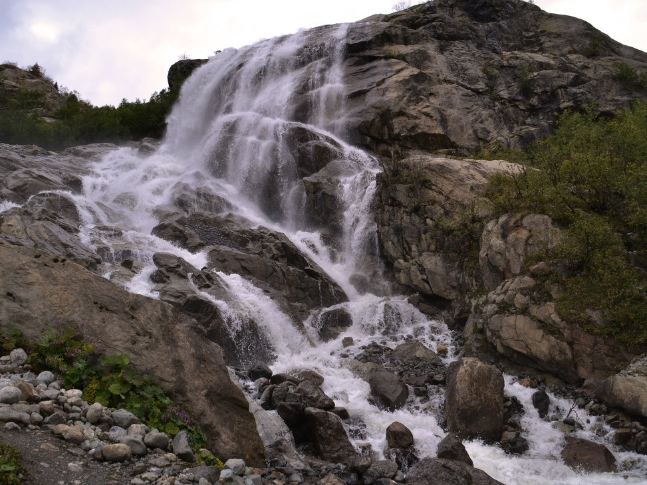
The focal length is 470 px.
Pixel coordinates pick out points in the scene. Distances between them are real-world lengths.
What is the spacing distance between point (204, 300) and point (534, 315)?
9619 millimetres

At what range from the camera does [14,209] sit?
17944 millimetres

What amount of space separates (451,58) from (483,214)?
848 inches

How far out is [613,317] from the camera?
12.1 m

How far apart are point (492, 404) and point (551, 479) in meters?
1.93

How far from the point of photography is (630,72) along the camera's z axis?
32.2m

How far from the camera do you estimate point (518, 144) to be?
98.5 ft

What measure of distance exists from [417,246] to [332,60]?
20547mm

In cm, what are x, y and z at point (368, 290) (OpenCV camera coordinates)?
(197, 212, 2089)

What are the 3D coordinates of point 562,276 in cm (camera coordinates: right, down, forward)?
(664, 94, 1343)

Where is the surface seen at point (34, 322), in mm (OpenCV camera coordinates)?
(-4662, 1295, 7489)

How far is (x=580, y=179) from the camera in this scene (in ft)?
48.2

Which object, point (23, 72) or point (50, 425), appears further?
point (23, 72)

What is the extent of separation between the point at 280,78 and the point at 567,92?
1958cm

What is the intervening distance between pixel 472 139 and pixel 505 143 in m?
2.00

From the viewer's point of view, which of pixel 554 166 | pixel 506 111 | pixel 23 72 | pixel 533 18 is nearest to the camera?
pixel 554 166

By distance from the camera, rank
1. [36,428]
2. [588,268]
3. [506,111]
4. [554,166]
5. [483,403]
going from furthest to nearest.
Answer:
[506,111] → [554,166] → [588,268] → [483,403] → [36,428]

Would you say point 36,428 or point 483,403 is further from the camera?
point 483,403

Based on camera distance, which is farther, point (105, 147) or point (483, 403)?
point (105, 147)

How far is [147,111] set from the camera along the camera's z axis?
42.6 meters

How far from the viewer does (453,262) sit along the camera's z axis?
18139 millimetres

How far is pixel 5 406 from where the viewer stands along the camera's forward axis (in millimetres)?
5393

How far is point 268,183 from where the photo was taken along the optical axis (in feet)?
90.9
